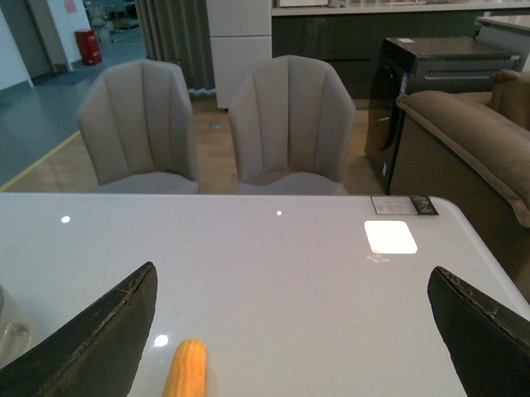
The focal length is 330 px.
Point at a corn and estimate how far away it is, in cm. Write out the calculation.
Position in the image: (186, 378)
Endpoints: (171, 368), (205, 368)
Apparent span = 205 − 171 = 34 px
Physical span ≈ 4.0 cm
Depth = focal length × physical span / apparent span = 330 × 4.0 / 34 = 38.8 cm
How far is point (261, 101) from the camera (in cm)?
114.3
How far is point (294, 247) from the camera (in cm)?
65.2
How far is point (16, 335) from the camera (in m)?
0.36
